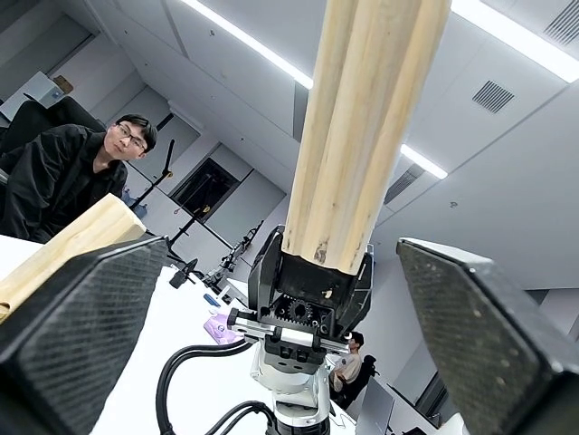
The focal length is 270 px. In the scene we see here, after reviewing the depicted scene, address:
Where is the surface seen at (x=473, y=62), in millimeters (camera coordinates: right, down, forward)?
(1067, -976, 1582)

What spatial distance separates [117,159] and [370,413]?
1.364m

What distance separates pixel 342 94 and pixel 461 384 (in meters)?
0.087

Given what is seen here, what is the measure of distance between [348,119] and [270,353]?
15.5 centimetres

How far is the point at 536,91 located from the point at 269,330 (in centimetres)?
208.3

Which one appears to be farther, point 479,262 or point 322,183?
point 322,183

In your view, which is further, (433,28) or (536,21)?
(536,21)

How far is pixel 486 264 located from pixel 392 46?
6.7 centimetres

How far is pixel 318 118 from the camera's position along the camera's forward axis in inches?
3.85

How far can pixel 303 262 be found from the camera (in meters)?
0.142

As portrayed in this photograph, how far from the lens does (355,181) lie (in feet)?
0.352

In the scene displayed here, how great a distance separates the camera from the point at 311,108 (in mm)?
98

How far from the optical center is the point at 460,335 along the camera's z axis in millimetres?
62

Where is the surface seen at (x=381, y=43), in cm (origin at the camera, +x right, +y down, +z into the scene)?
(2.7, -5.5, 8.1)

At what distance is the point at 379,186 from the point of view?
108mm

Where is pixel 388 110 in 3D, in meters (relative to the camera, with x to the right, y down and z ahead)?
(0.033, -0.041, 0.092)

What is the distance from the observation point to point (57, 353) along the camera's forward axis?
49mm

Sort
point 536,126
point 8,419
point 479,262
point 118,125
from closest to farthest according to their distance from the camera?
point 8,419, point 479,262, point 118,125, point 536,126

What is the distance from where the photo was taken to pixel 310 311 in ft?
0.586

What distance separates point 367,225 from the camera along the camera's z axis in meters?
0.118

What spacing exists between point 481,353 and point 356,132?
0.241 ft

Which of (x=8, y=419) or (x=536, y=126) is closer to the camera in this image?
(x=8, y=419)

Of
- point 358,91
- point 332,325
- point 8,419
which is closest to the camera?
point 8,419
